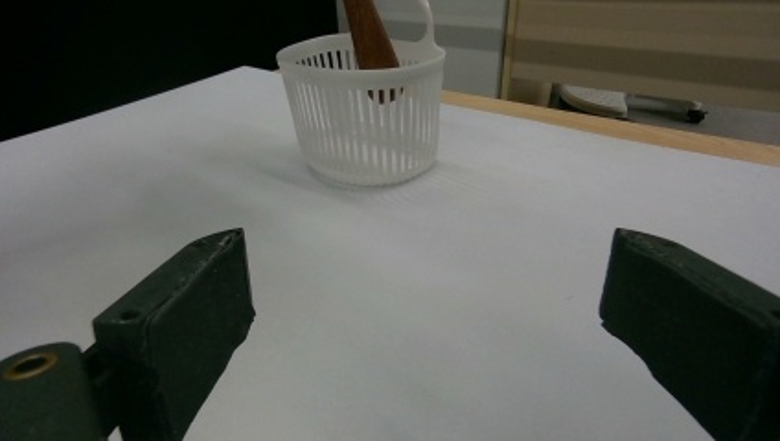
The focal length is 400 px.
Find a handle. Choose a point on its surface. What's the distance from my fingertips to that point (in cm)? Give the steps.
Where the fingertips would meet: pixel (420, 243), depth ≈ 11.2 cm
Handle: pixel (368, 35), depth ≈ 30.9 cm
Forward = object depth − fingertip depth = 30.9 − 11.2 = 19.7 cm
Right of the fingertips ≈ -2.5 cm
Down from the fingertips ≈ -14.9 cm
Distance = √(forward² + right² + down²) = √(19.7² + (-2.5)² + (-14.9)²) = 24.8 cm
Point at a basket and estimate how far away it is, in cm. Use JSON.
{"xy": [363, 111], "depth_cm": 28.5}
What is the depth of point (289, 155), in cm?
38.5
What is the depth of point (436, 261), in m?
0.251
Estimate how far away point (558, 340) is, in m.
0.198
